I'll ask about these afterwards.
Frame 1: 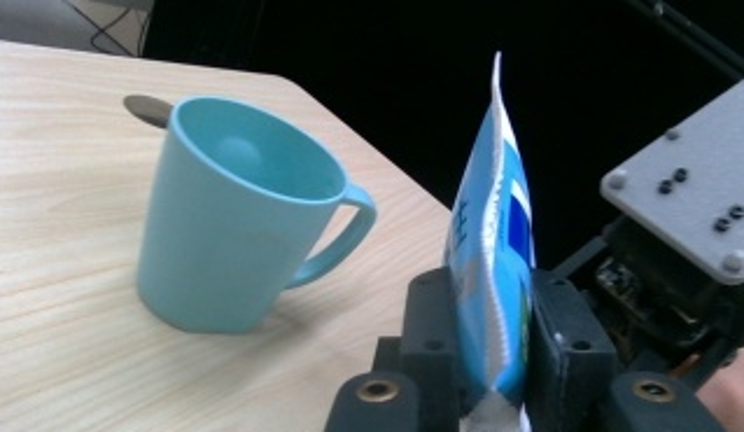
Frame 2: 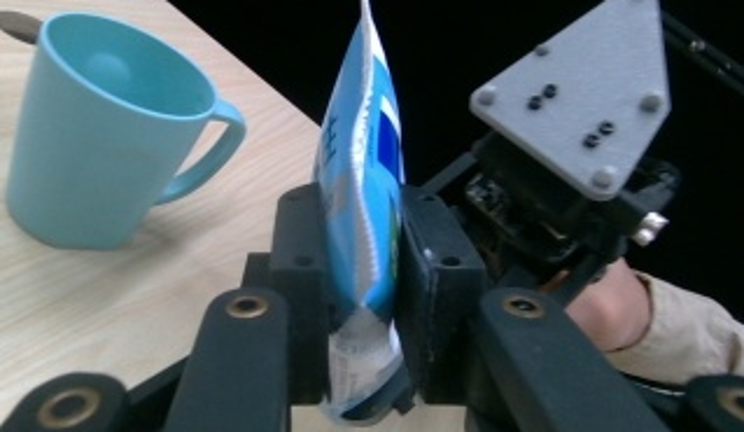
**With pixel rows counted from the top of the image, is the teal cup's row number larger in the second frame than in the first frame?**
no

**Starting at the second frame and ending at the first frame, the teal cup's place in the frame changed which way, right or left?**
right

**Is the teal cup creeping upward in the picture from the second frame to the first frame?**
no

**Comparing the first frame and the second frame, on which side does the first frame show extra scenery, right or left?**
left

